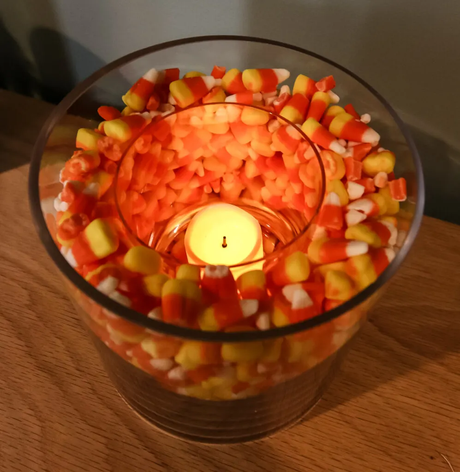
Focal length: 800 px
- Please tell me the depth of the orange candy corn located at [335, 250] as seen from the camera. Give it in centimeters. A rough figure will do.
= 30
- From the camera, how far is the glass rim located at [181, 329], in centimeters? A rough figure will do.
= 26
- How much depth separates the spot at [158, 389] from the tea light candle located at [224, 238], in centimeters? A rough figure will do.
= 5
